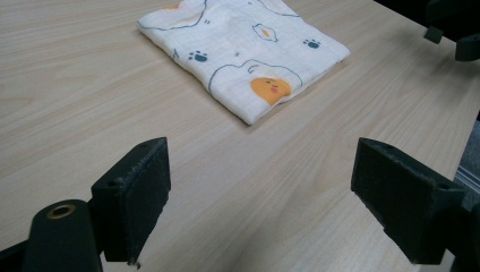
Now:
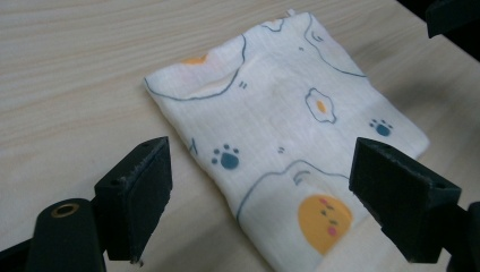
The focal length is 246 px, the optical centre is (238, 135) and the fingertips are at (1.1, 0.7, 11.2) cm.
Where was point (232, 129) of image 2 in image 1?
[201, 44]
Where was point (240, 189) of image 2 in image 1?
[209, 70]
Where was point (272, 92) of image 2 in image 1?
[228, 24]
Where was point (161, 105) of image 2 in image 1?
[150, 36]
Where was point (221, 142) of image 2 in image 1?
[194, 49]
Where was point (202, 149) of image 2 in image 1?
[181, 53]
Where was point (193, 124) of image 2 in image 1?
[174, 41]
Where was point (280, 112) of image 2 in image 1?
[235, 36]
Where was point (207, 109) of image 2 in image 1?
[183, 33]
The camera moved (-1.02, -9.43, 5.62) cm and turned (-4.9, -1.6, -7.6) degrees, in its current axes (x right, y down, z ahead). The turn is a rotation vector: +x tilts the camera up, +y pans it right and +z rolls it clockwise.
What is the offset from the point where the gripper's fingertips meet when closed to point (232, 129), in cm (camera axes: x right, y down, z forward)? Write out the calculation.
Same point in image 1: (201, 44)
Lens distortion: small
Without the rotation = (201, 44) rotated by (4.9, 1.6, 7.6) degrees = (221, 16)
Parallax in y = 16 − 129 = -113 px
Pixels from centre = 16 − 135 = -119 px
Depth = (focal length × move down − pixels from centre × move ahead) / parallax = (246 × (-9.43) − (-119) × 5.62) / (-113) = (-2319.78 − (-668.78)) / (-113) = -1651 / (-113) = 14.6 cm
Right of the camera = (x − centre x) × depth / focal length = (232 − 238) × 14.6 / 246 = -0.4 cm
Down from the camera = (y − centre y) × depth / focal length = (129 − 135) × 14.6 / 246 = -0.4 cm
Offset = (right, down, depth) − fingertips = (-0.4, -0.4, 14.6) − (1.1, 0.7, 11.2) = (-1.5, -1.1, 3.4) cm
Between the fingers? no
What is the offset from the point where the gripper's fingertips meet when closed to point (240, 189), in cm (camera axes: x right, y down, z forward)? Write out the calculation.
Same point in image 1: (209, 70)
Lens distortion: small
Without the rotation = (209, 70) rotated by (4.9, 1.6, 7.6) degrees = (226, 44)
Parallax in y = 44 − 189 = -145 px
Pixels from centre = 44 − 135 = -91 px
Depth = (focal length × move down − pixels from centre × move ahead) / parallax = (246 × (-9.43) − (-91) × 5.62) / (-145) = (-2319.78 − (-511.42)) / (-145) = -1808.36 / (-145) = 12.5 cm
Right of the camera = (x − centre x) × depth / focal length = (240 − 238) × 12.5 / 246 = 0.1 cm
Down from the camera = (y − centre y) × depth / focal length = (189 − 135) × 12.5 / 246 = 2.7 cm
Offset = (right, down, depth) − fingertips = (0.1, 2.7, 12.5) − (1.1, 0.7, 11.2) = (-1.0, 2.0, 1.3) cm
Between the fingers? no
